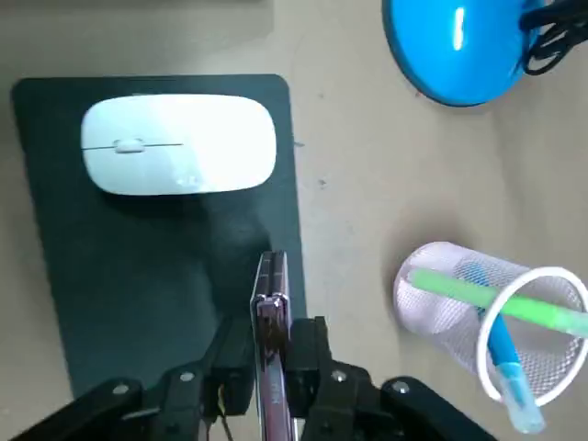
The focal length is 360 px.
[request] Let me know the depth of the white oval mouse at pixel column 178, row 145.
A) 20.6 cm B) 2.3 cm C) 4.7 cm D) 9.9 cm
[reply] A
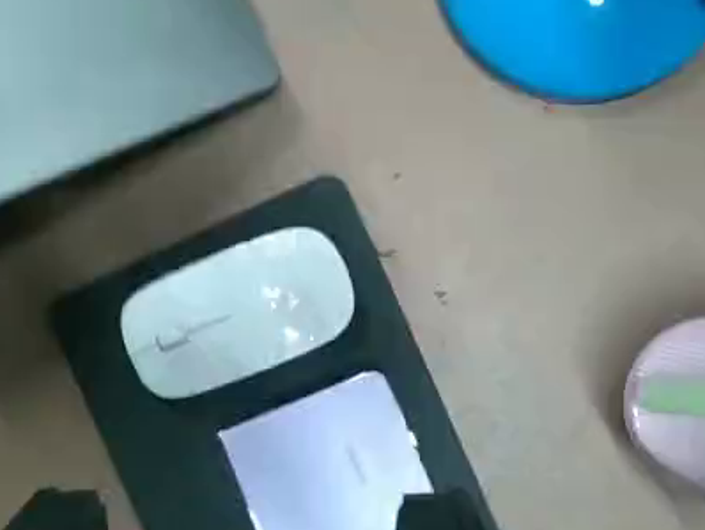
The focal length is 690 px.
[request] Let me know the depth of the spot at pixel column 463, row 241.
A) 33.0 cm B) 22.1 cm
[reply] A
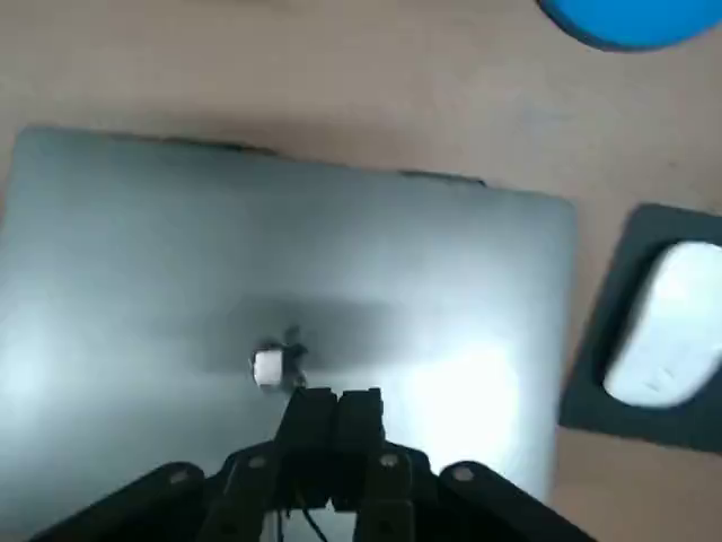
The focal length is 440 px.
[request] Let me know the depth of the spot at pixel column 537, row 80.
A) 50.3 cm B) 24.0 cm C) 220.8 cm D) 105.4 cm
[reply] B
